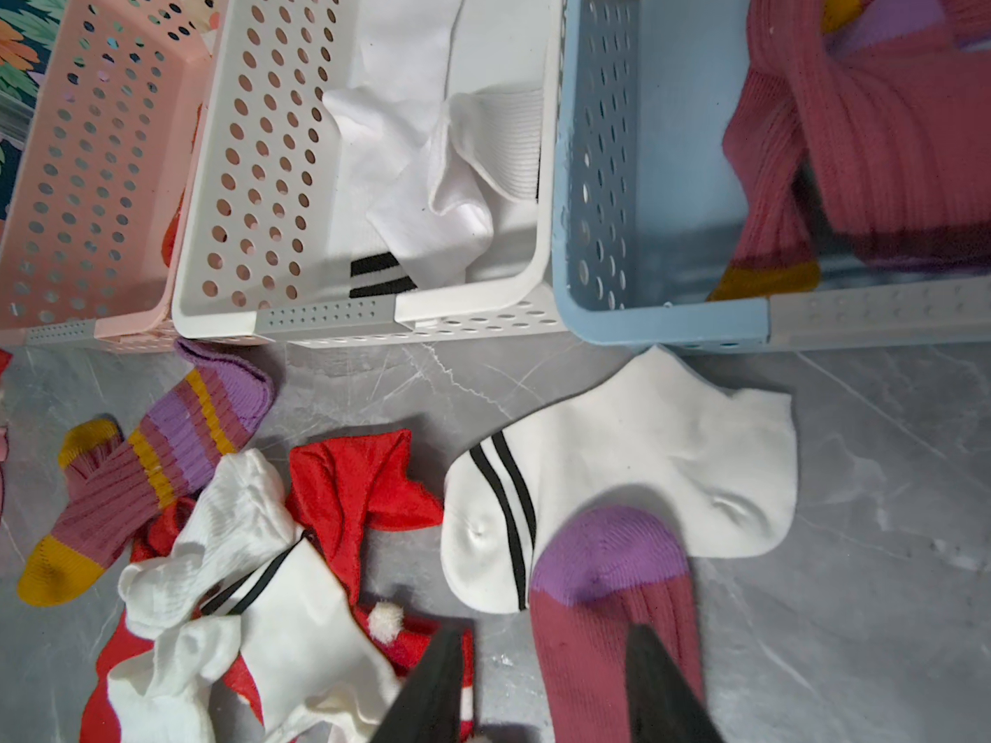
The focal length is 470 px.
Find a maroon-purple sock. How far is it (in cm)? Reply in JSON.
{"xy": [613, 570], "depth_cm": 20.5}
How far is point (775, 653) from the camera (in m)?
0.19
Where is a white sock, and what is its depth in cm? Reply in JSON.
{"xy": [678, 448], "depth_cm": 21.2}
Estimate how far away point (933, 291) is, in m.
0.12
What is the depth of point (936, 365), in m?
0.18
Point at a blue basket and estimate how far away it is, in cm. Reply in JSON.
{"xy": [650, 203], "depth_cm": 23.8}
